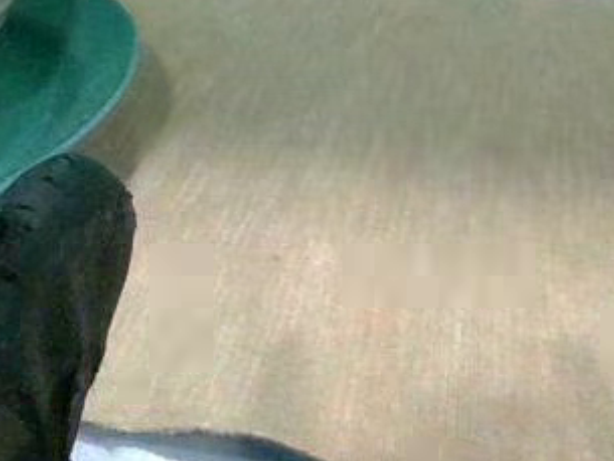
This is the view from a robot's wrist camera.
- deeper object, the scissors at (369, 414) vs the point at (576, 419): No scissors in view
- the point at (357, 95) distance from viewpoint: 14 inches
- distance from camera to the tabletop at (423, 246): 11 inches
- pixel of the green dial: Not in frame
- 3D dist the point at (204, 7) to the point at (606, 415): 12 inches
